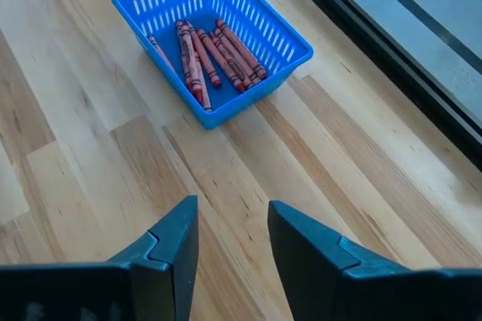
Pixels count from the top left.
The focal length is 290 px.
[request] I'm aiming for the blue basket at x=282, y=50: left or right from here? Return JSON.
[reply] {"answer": "right"}
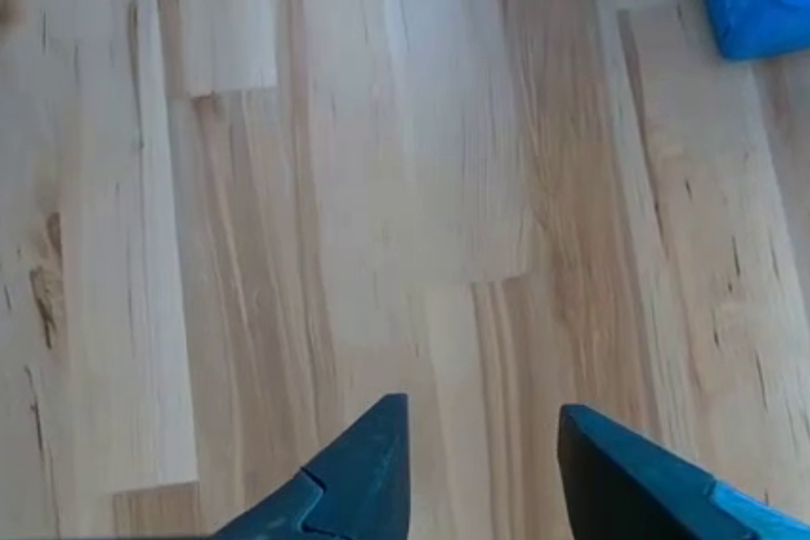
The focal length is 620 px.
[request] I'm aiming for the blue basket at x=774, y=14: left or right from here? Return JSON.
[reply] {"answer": "right"}
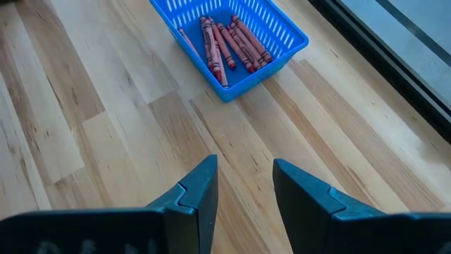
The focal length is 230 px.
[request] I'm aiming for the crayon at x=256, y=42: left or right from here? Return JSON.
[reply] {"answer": "right"}
